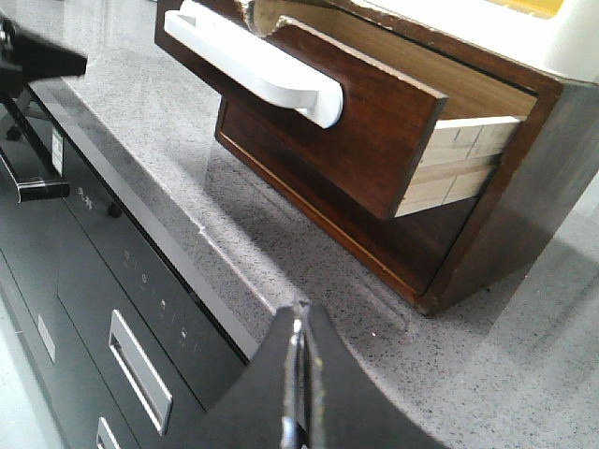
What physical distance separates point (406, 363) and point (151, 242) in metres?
0.29

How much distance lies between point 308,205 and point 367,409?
1.323ft

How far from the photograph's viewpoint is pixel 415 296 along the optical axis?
394 millimetres

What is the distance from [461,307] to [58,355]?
0.76m

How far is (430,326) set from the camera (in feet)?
1.27

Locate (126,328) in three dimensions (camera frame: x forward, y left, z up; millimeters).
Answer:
(574, 219, -142)

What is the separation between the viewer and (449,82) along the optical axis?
359mm

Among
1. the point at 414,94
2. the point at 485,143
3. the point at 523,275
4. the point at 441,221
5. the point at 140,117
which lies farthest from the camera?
the point at 140,117

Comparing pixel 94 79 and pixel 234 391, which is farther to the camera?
pixel 94 79

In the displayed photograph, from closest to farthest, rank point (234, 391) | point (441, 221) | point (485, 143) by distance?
1. point (234, 391)
2. point (485, 143)
3. point (441, 221)

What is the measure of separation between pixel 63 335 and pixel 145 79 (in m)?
0.46

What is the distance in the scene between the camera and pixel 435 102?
23.7cm

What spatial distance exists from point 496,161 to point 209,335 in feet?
0.91

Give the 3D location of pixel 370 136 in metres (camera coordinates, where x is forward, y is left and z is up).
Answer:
(0.271, -0.040, 0.047)

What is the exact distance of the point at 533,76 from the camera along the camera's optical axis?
303mm

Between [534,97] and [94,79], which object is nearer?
[534,97]

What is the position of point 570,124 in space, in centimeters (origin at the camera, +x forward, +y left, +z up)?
(34.3, -19.8, 6.7)

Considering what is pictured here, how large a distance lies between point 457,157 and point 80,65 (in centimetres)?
36.7

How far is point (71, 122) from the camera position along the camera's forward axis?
0.60 meters

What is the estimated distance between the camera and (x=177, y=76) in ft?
2.46

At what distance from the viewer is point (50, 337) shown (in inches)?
34.34

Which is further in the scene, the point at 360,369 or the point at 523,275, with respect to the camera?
the point at 523,275

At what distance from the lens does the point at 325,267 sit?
41.7cm
